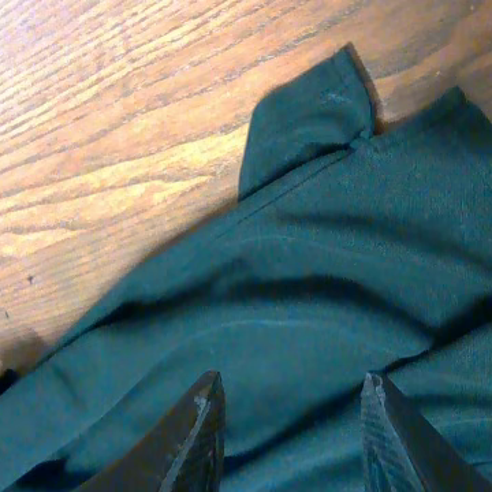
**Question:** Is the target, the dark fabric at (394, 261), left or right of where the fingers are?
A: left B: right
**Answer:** B: right

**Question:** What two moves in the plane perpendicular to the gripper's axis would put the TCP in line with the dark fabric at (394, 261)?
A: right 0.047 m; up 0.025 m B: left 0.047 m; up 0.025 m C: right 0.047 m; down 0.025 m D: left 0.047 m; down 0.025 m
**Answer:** C: right 0.047 m; down 0.025 m

